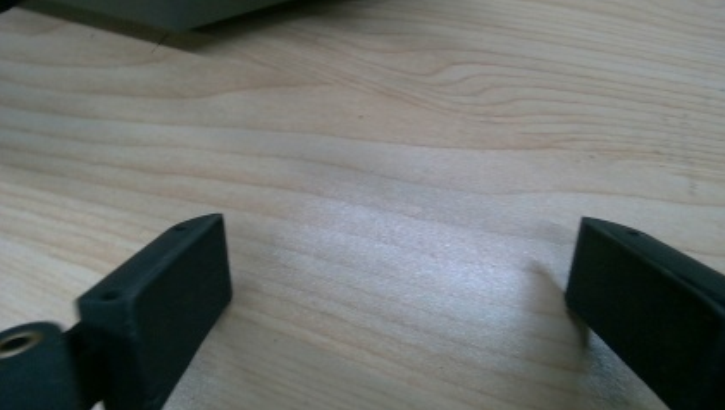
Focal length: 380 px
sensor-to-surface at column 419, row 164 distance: 10 cm
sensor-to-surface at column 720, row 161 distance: 10 cm
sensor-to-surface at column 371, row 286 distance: 9 cm
